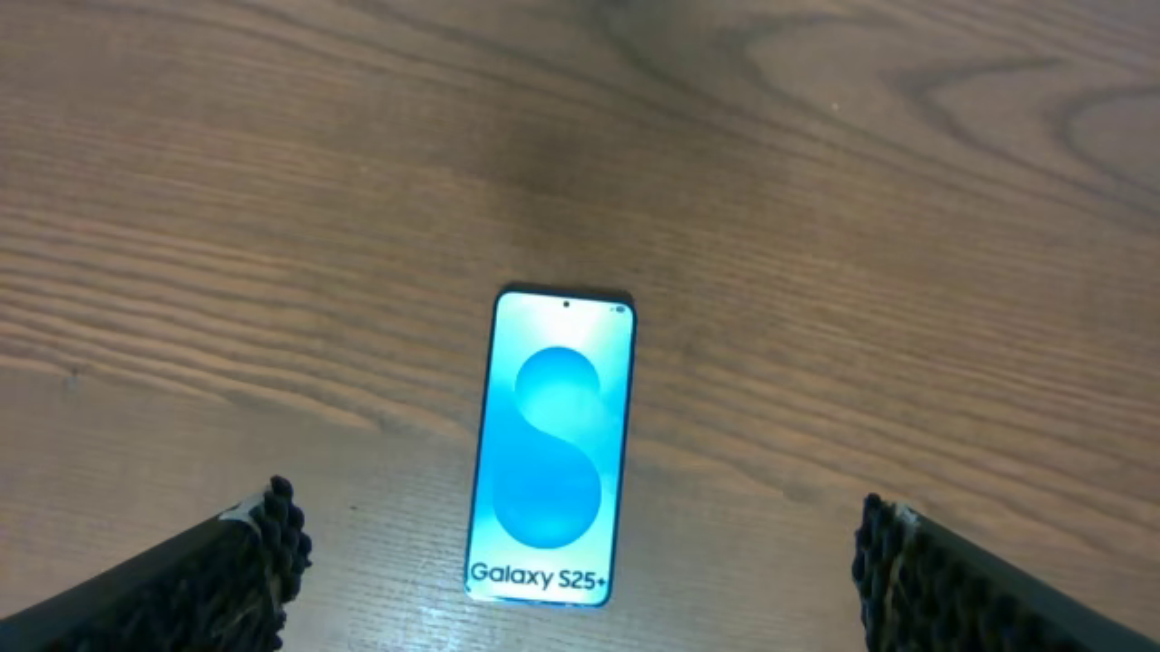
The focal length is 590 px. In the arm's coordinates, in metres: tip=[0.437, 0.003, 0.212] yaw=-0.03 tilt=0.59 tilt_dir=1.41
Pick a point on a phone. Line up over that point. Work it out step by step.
Phone: pixel (557, 388)
Spot straight below the gripper: (546, 442)
Gap right in the picture ≈ 0.004 m
Gap up in the picture ≈ 0.027 m
Picture right, in the arm's axes = (cos(yaw), sin(yaw)) = (cos(-0.03), sin(-0.03)) = (1.000, -0.030)
Picture up, in the arm's axes = (-sin(yaw), cos(yaw)) = (0.030, 1.000)
Move = gap right × picture right + gap up × picture up = 0.004 × (1.000, -0.030) + 0.027 × (0.030, 1.000) = (0.005, 0.027) m
Target = tip + move = (0.437, 0.003) + (0.005, 0.027) = (0.442, 0.030) m
Length of the move = √(0.005² + 0.027²) = 0.027 m
Lined up before moving (within 0.02 m)? 0.027 ≥ 0.02, so no
